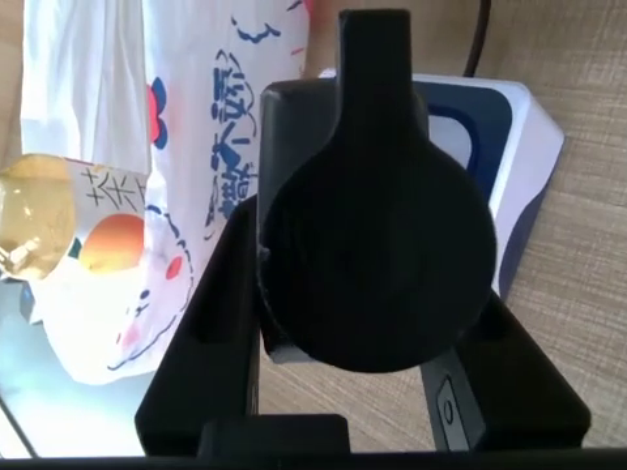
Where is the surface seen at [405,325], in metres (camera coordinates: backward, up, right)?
(-0.067, -0.014, 0.014)

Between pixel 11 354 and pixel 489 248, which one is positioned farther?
pixel 11 354

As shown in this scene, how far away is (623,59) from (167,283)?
9.26 inches

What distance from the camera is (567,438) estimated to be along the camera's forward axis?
6.8 cm

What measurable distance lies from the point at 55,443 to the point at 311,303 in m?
2.253

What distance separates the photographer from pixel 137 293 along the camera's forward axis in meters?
0.219

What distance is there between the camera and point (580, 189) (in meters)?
0.182

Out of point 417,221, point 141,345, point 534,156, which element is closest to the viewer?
point 417,221

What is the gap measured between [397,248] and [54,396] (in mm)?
2271

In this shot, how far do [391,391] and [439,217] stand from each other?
17.5 centimetres

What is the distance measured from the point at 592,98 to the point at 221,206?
0.186 m

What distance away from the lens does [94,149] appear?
33.3 cm

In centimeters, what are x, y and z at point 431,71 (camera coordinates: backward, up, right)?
(-22.9, 8.7, 6.3)

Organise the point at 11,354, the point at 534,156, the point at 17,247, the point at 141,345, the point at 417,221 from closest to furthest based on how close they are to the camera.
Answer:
the point at 417,221 < the point at 534,156 < the point at 17,247 < the point at 141,345 < the point at 11,354

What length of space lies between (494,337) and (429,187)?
1.47 inches

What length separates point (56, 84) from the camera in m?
0.308

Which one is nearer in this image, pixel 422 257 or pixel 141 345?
pixel 422 257

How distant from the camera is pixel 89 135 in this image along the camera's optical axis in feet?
1.080

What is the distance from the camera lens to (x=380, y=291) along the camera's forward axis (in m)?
0.066

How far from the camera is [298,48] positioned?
26.9 centimetres

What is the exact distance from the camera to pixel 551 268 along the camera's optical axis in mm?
184

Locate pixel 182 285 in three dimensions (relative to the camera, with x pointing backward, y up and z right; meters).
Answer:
(-0.243, -0.029, -0.076)

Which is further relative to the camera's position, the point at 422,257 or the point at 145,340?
the point at 145,340
